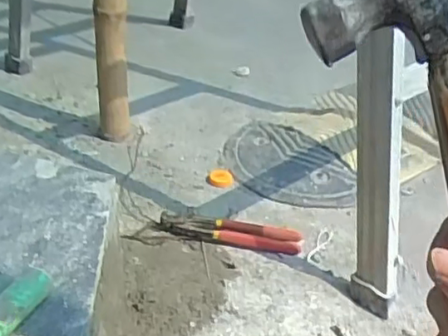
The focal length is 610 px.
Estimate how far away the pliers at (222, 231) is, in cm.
96.4
